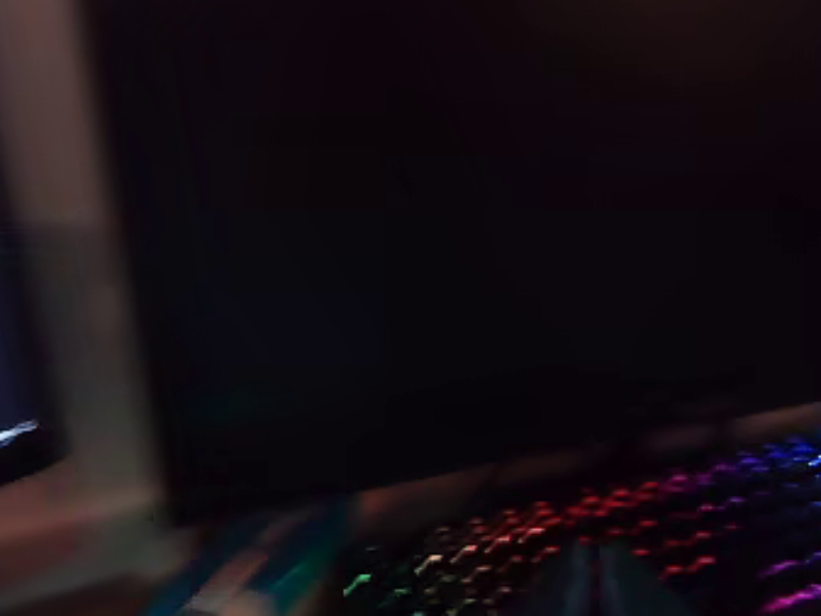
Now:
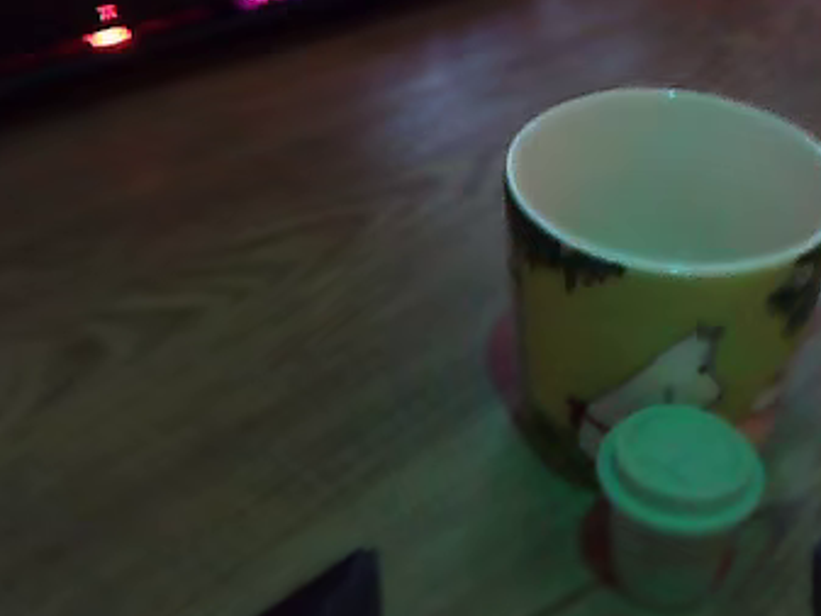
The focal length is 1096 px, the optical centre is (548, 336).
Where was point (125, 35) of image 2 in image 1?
out of view
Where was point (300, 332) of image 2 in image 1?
out of view
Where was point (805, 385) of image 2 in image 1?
out of view
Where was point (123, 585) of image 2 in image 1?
out of view
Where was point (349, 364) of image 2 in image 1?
out of view
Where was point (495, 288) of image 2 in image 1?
out of view
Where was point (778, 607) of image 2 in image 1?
out of view
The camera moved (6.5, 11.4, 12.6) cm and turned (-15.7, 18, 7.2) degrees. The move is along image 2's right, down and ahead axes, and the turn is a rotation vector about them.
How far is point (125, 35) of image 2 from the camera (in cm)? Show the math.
Same point in image 1: out of view, so can't triangulate
Estimated depth ≈ 43.5 cm
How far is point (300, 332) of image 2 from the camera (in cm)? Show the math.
Same point in image 1: out of view, so can't triangulate
Estimated depth ≈ 33.6 cm
